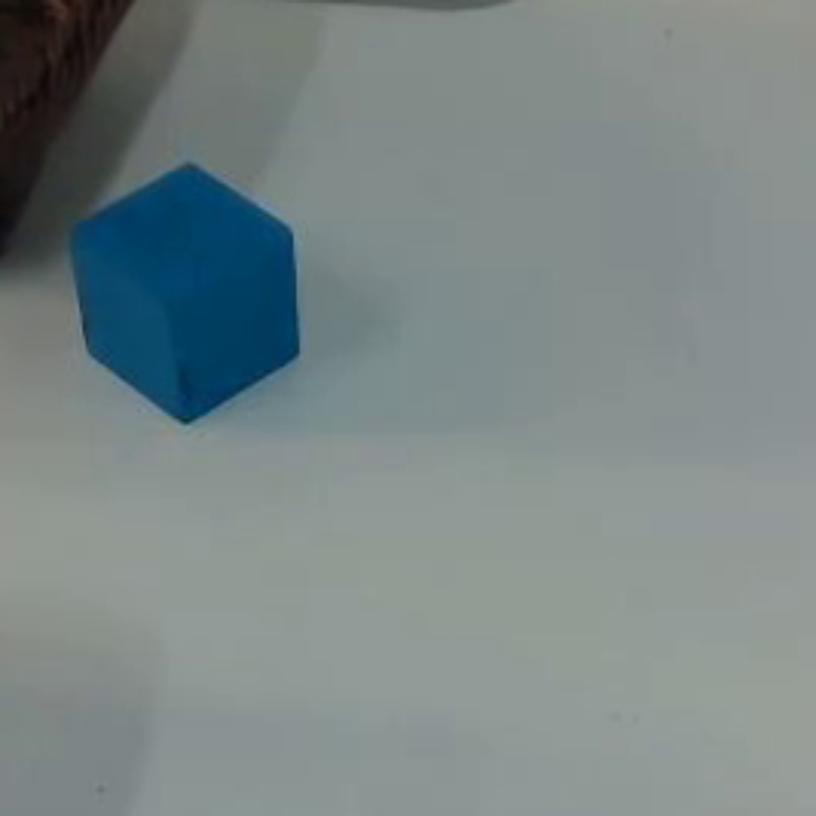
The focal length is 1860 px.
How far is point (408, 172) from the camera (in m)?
0.657
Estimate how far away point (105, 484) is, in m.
0.556
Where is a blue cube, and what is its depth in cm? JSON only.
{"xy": [187, 288], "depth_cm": 53.9}
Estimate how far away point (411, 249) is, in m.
0.628
